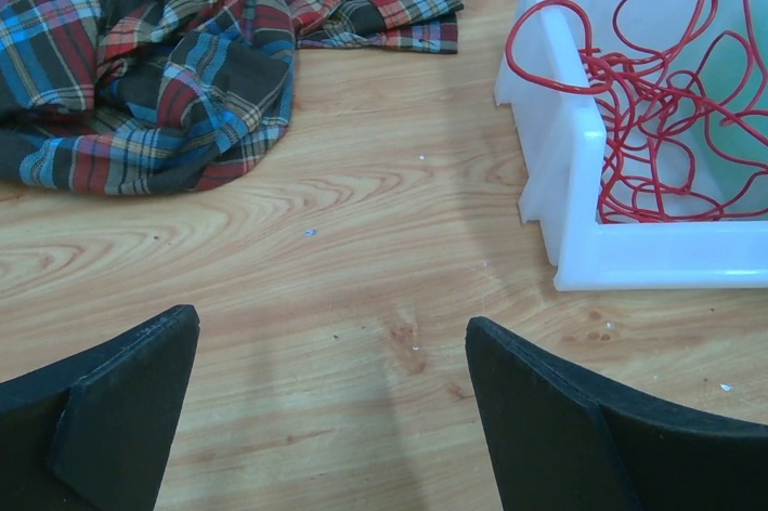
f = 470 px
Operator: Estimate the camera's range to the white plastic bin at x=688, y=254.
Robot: 19 cm
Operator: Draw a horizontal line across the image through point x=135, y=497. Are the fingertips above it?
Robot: yes
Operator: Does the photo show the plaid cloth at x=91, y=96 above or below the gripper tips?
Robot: above
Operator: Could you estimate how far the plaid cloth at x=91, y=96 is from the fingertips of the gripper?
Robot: 22 cm
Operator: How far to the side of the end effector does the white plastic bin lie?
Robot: right 15 cm
